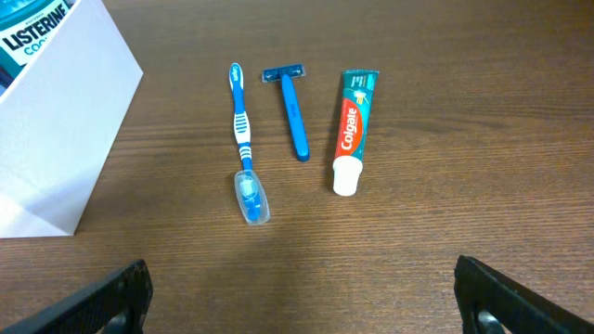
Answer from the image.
[request] To center the toothpaste tube at (359, 78) on the gripper's axis, what sideways and vertical motion is required, in centimeters? Round it. Just the number. Count left and down as positive.
[reply] -6, -3
[request] How far are the pincers' tips from the blue razor at (293, 70), in centimeters? Round it. Just the number.
[reply] 25
[request] What is the forward (approach-axis) distance from the jaw tips to the toothpaste tube at (359, 78), in centimeters? Round it. Just the number.
[reply] 22
